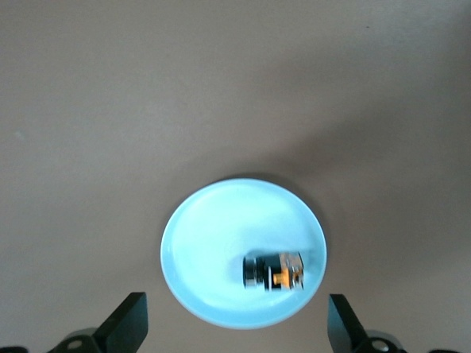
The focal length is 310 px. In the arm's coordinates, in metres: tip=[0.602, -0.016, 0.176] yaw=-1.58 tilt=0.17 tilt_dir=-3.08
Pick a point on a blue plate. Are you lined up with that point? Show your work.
Blue plate: at (233, 219)
Where the gripper would land: (245, 208)
Gap right in the picture ~ -0.013 m
Gap up in the picture ~ -0.012 m
Picture right, in the arm's axes = (cos(yaw), sin(yaw)) = (cos(-1.58), sin(-1.58)) = (-0.009, -1.000)
Picture up, in the arm's axes = (-sin(yaw), cos(yaw)) = (1.000, -0.009)
Move = gap right * picture right + gap up * picture up = -0.013 * (-0.009, -1.000) + (-0.012) * (1.000, -0.009) = (-0.012, 0.013) m
Target = tip + move = (0.602, -0.016) + (-0.012, 0.013) = (0.590, -0.003) m
Distance to move = sqrt((-0.012)**2 + 0.013**2) = 0.018 m
Lined up (within 0.02 m)? 0.018 < 0.02, so yes
